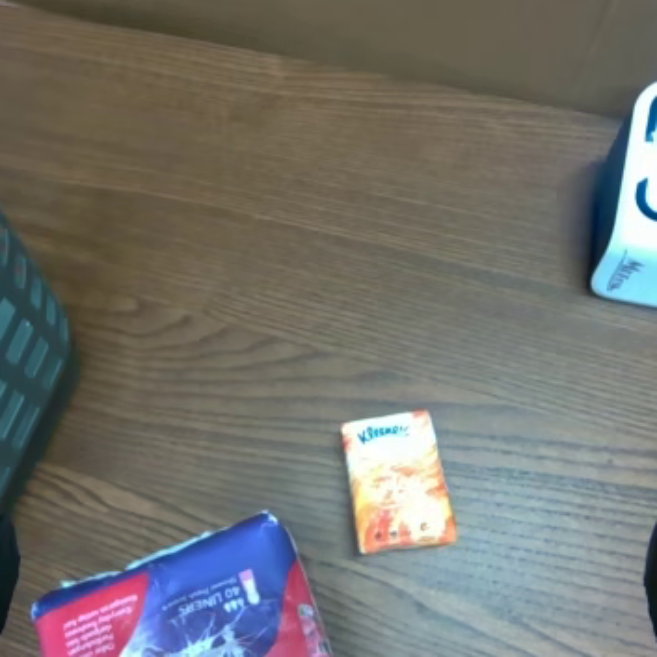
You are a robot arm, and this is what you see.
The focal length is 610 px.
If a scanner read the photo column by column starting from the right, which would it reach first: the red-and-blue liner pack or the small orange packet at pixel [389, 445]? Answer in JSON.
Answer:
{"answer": "the small orange packet"}
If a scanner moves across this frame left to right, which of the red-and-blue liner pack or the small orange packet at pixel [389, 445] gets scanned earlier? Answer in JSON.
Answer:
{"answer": "the red-and-blue liner pack"}
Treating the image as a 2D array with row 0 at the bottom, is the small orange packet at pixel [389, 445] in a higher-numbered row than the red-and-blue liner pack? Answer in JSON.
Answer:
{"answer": "yes"}
